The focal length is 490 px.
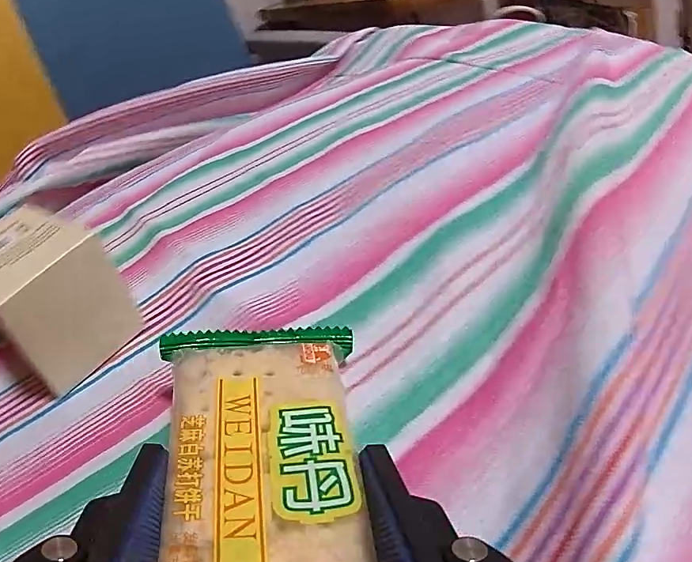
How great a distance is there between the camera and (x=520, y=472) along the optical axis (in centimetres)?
11.3

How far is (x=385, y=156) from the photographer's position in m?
0.279

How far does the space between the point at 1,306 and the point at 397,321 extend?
0.142 metres

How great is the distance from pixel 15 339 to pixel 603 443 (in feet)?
0.625

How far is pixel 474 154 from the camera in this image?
263 mm

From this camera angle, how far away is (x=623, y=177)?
0.208 metres

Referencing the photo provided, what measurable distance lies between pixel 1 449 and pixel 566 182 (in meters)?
0.263

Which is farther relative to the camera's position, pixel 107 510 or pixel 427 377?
pixel 427 377

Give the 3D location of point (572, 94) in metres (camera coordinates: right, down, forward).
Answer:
(0.159, -0.128, 0.290)

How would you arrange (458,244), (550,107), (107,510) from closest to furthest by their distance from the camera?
(107,510) → (458,244) → (550,107)

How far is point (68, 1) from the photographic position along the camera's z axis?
662mm

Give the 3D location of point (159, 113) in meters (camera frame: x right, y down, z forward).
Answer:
(-0.167, -0.160, 0.410)

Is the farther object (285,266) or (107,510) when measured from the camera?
(285,266)

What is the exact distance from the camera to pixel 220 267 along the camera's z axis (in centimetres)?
21.7

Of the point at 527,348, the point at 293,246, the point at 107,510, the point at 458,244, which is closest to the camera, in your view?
the point at 107,510

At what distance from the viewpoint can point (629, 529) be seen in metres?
0.086

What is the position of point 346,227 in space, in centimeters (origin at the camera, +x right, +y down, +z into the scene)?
(0.1, -2.5, 22.7)

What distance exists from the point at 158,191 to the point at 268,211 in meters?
0.095

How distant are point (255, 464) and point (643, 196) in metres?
0.207

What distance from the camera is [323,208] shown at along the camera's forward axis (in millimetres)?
245

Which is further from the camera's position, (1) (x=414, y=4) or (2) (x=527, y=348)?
(1) (x=414, y=4)

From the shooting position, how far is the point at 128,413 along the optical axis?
15.5cm

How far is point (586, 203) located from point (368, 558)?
15.9 cm
